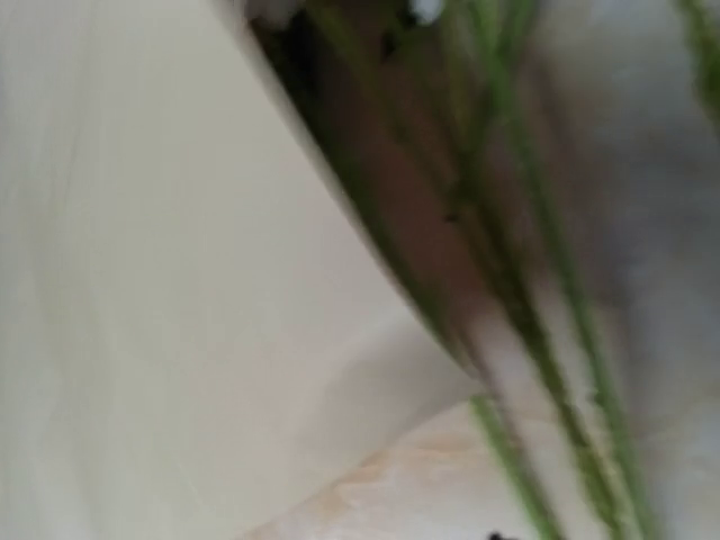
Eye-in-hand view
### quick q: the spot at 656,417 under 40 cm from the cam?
Yes.

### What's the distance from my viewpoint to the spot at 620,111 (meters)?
0.171

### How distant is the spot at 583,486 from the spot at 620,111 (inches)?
4.8

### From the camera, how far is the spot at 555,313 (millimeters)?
180

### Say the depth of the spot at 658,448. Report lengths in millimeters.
159

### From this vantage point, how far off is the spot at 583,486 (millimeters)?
171

